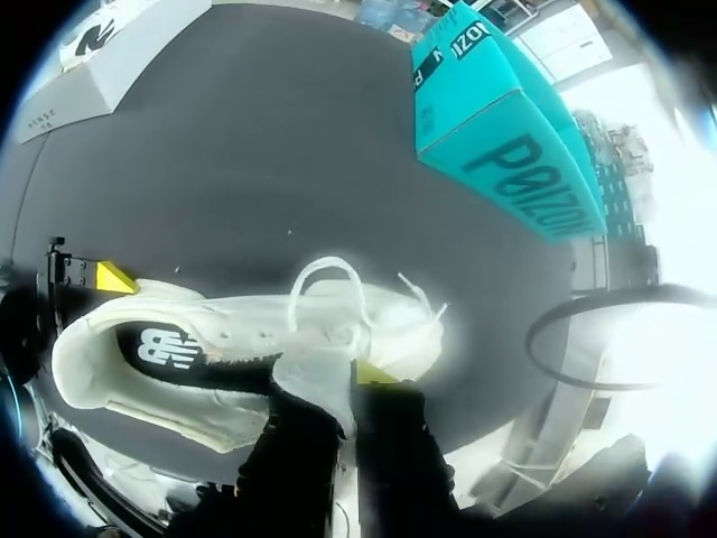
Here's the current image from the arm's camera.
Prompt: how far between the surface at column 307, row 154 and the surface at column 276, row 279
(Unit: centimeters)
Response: 12.3

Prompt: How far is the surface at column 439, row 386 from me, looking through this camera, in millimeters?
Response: 252

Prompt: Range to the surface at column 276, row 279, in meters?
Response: 0.193

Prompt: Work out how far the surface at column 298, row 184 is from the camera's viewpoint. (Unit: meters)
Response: 0.203

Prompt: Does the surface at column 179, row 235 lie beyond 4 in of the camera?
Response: Yes

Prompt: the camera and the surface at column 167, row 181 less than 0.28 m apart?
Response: Yes

